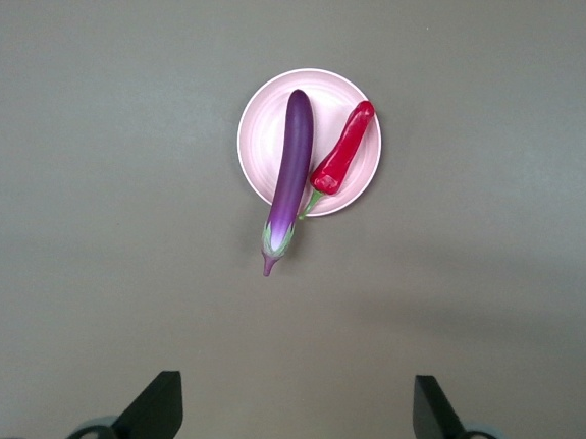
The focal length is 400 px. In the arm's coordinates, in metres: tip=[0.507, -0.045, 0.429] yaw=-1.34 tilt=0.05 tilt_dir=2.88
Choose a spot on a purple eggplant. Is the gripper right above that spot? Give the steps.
Purple eggplant: at (298, 131)
Where the gripper would land: (323, 251)
Offset right in the picture ≈ -0.029 m
Offset up in the picture ≈ 0.167 m
Picture right, in the arm's axes = (cos(yaw), sin(yaw)) = (cos(-1.34), sin(-1.34)) = (0.229, -0.973)
Picture up, in the arm's axes = (-sin(yaw), cos(yaw)) = (0.973, 0.229)
Move = offset right × picture right + offset up × picture up = -0.029 × (0.229, -0.973) + 0.167 × (0.973, 0.229) = (0.156, 0.066) m
Target = tip + move = (0.507, -0.045) + (0.156, 0.066) = (0.663, 0.021) m
Distance to move = √(0.156² + 0.066²) = 0.169 m
Lined up (within 0.02 m)? 0.169 ≥ 0.02, so no
